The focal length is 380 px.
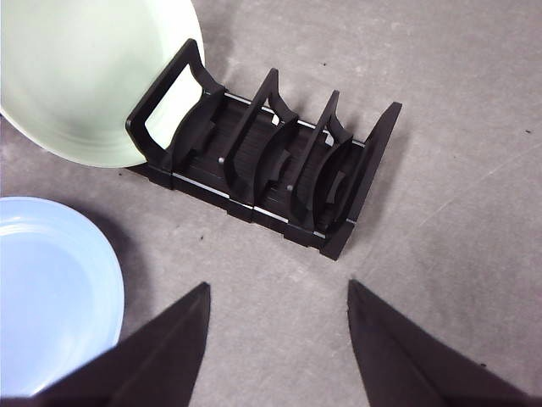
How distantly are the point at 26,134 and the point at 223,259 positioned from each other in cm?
17.1

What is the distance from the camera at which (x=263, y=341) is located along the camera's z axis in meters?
0.302

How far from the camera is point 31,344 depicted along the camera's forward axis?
0.291 meters

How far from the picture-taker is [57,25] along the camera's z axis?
0.299 m

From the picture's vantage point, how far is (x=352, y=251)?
0.336 m

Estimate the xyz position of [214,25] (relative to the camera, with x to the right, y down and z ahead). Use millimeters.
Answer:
(-74, -208, 453)

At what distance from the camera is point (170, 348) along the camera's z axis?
8.8 cm

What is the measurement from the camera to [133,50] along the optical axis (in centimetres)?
34.9

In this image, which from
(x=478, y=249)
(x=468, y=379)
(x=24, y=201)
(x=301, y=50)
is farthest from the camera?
(x=301, y=50)

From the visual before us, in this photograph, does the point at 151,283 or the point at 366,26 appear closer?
the point at 151,283

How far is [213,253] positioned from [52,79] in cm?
18.7

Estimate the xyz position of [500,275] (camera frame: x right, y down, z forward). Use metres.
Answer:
(0.191, 0.063, 0.329)

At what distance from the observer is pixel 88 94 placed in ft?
1.055

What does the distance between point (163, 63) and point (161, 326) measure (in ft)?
1.084

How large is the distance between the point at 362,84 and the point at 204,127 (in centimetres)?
18.0

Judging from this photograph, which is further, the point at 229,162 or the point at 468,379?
the point at 229,162

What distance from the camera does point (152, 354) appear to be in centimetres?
8.0

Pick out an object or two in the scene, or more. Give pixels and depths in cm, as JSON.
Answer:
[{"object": "green plate", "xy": [85, 76], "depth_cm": 32.0}]
